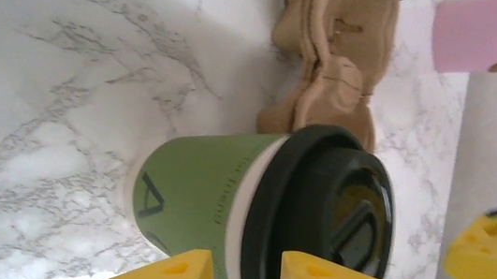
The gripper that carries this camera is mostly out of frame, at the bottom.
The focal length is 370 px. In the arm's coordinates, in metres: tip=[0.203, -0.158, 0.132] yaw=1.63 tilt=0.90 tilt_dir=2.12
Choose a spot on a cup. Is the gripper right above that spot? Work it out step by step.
Cup: at (247, 198)
Spot straight below the gripper: (61, 190)
Offset right in the image ≈ 0.028 m
Offset up in the image ≈ 0.009 m (measured parallel to the ground, though from here the point appears below the landing spot)
Image right, in the arm's axes = (cos(yaw), sin(yaw)) = (cos(1.63), sin(1.63)) = (-0.059, 0.998)
Image up, in the arm's axes = (-sin(yaw), cos(yaw)) = (-0.998, -0.059)
Move = offset right × image right + offset up × image up = 0.028 × (-0.059, 0.998) + 0.009 × (-0.998, -0.059) = (-0.011, 0.027) m
New position = tip + move = (0.203, -0.158) + (-0.011, 0.027) = (0.192, -0.131) m
Length of the move = √((-0.011)² + 0.027²) = 0.029 m
Lined up (within 0.02 m)? 0.029 ≥ 0.02, so no
